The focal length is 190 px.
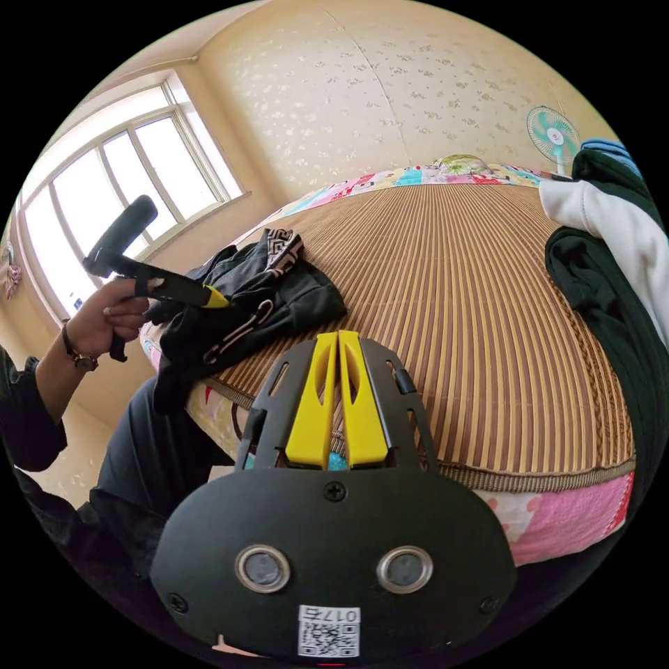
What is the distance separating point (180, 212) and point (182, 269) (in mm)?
558

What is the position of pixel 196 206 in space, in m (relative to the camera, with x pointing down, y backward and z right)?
(-1.143, -1.167, -1.156)

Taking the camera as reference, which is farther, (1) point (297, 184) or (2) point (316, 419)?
(1) point (297, 184)

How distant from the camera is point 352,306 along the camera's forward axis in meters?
0.202

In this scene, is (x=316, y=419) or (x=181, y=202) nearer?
(x=316, y=419)

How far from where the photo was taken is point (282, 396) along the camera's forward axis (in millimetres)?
79

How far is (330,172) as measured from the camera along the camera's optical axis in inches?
47.66

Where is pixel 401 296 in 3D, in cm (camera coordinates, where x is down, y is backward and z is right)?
(-4.5, -18.5, 6.8)

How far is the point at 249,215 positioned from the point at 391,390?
191.0 cm

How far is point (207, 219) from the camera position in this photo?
1146 millimetres

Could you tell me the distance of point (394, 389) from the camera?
0.082 meters

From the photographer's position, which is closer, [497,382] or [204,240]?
[497,382]

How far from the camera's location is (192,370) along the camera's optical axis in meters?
0.203

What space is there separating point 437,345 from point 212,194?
2079 millimetres

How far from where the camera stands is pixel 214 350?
20.3cm

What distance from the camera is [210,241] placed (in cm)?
120.3

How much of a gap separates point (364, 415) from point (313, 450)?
24 millimetres
